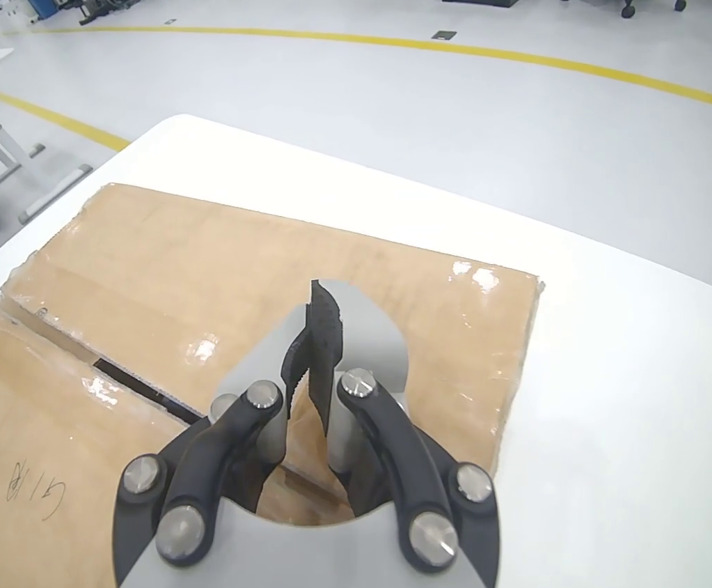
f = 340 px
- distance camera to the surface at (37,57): 3.16 metres
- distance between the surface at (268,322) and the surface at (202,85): 2.52 metres
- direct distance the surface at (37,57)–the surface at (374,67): 4.07 metres
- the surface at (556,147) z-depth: 1.37 metres
